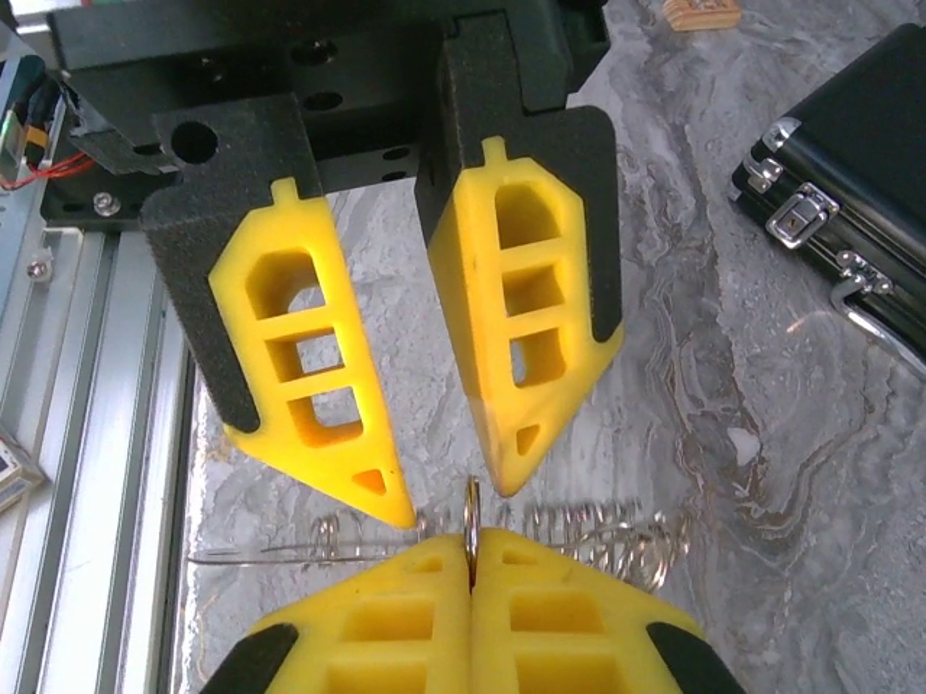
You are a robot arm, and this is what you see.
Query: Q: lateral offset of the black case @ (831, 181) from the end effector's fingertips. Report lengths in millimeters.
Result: 215 millimeters to the right
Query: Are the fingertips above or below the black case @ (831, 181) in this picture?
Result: Below
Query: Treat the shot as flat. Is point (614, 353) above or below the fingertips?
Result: Above
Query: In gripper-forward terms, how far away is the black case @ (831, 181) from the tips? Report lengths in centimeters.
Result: Approximately 26.8 centimeters
